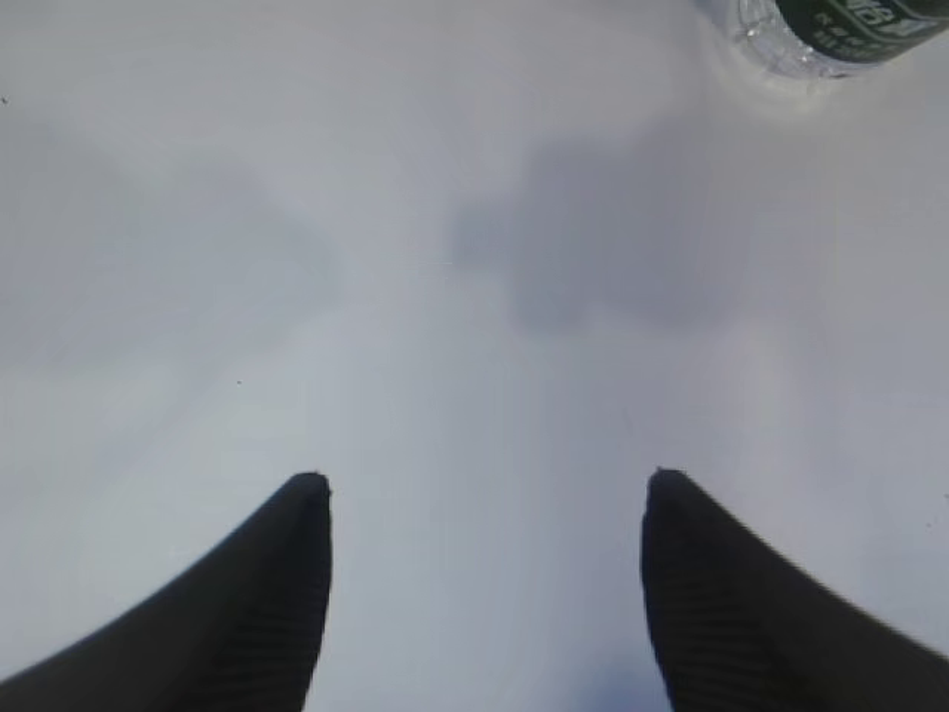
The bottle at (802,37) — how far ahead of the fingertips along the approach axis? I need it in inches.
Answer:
6 inches ahead.
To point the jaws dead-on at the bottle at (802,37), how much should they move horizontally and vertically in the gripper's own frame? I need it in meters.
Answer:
Shift 0.10 meters right and 0.08 meters up.
